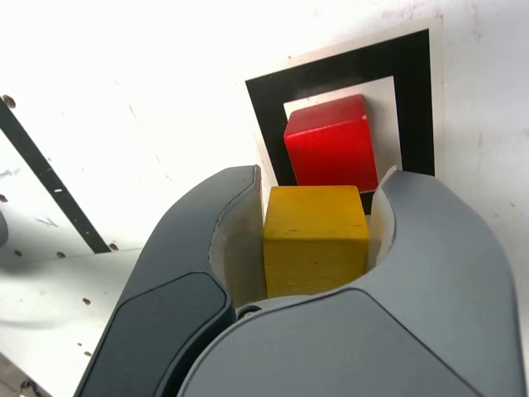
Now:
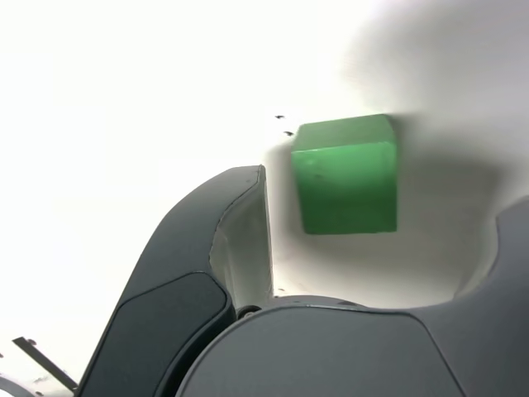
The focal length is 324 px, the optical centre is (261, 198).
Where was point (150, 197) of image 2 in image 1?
out of view
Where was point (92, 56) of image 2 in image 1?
out of view
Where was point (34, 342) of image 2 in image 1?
[12, 103]
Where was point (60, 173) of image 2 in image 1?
out of view
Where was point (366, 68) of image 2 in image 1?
out of view
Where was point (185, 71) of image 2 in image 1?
out of view
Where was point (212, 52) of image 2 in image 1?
out of view
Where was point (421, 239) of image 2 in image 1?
out of view
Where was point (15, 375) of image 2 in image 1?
out of view
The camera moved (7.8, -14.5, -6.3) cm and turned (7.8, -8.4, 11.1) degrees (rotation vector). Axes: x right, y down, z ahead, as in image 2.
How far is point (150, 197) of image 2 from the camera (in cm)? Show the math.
Match in image 1: out of view, so can't triangulate
Depth by eye ≈ 19.9 cm
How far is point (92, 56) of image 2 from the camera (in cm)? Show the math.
Match in image 1: out of view, so can't triangulate
Depth by eye ≈ 16.4 cm
